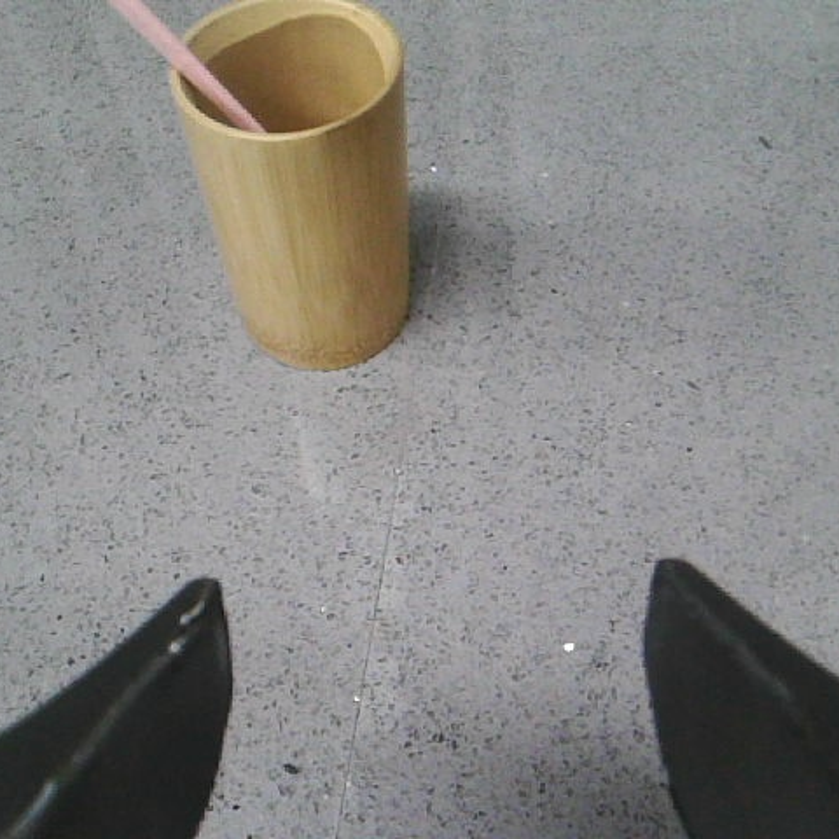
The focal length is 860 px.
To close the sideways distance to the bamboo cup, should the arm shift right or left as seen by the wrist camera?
left

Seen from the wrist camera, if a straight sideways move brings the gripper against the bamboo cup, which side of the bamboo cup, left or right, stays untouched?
left

